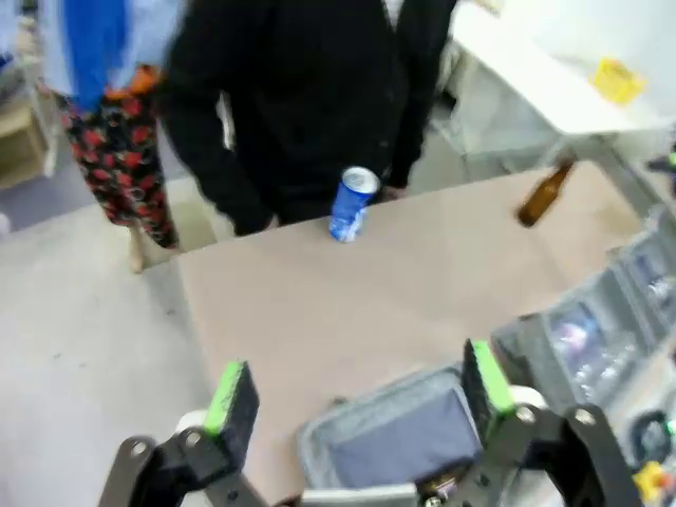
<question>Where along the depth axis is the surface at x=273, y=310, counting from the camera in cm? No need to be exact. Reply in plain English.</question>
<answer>It's 56 centimetres away.</answer>
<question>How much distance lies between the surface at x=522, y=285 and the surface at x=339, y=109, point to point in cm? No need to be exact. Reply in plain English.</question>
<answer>I get 46 centimetres.</answer>
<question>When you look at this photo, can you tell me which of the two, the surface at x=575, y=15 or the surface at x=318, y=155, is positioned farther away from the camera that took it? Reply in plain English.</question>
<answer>The surface at x=575, y=15 sits farther back.</answer>
